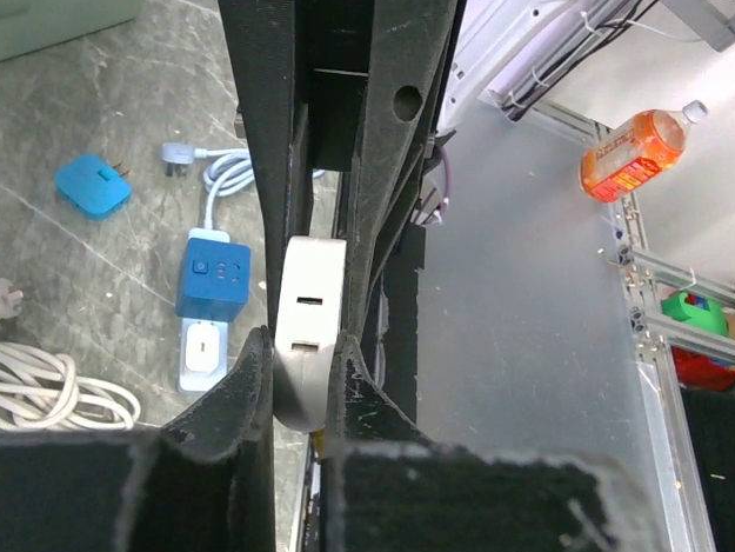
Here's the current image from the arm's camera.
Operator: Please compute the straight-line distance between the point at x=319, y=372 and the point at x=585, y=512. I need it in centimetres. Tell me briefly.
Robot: The distance separating the point at x=319, y=372 and the point at x=585, y=512 is roughly 7.9 cm.
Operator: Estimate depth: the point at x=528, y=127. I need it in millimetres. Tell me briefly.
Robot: The camera sees the point at x=528, y=127 at a depth of 929 mm.
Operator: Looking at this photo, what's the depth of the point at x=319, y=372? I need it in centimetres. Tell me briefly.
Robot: The camera is separated from the point at x=319, y=372 by 10.7 cm.
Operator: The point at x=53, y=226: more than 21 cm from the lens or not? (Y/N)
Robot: Y
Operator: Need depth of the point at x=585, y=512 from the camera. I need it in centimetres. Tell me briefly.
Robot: From the viewpoint of this photo, the point at x=585, y=512 is 3.2 cm away.
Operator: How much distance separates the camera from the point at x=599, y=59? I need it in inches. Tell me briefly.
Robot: The depth of the point at x=599, y=59 is 37.6 in.
